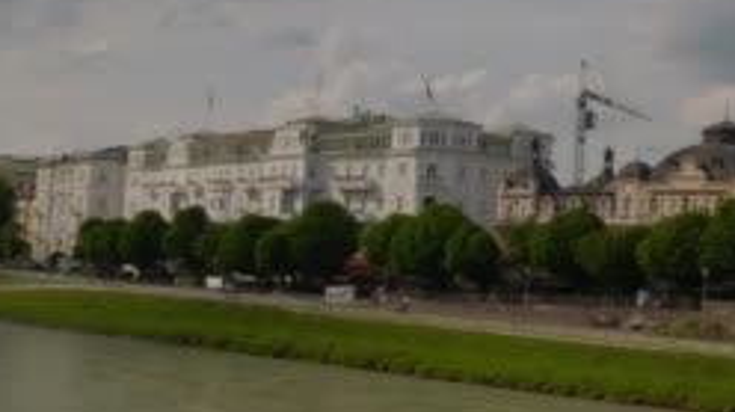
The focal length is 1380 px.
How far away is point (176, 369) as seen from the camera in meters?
52.6

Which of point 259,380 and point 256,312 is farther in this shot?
point 256,312

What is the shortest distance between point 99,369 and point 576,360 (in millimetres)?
17510

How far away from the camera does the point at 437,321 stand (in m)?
60.4

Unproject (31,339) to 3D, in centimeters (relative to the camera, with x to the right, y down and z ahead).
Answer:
(-1564, 625, 6547)

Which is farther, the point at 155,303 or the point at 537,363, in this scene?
the point at 155,303

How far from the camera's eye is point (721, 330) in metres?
53.0

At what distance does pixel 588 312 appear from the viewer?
6641 cm

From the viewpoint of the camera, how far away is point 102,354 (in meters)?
58.1

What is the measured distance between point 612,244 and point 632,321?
15.8 metres

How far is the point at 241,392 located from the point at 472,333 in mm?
15688

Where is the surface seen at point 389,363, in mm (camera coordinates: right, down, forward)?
(899, 6218, 54423)

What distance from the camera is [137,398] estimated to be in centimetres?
4187

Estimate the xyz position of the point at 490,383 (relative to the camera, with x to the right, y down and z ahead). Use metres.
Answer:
(4.49, 6.49, 49.91)

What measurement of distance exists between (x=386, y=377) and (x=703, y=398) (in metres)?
13.7

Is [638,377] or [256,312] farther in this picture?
[256,312]

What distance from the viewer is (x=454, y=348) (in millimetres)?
55655

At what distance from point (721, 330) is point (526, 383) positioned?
30.9 ft

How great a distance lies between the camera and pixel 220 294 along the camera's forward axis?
7857cm

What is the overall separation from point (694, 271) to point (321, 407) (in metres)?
34.6

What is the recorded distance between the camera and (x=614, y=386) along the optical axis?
151 ft
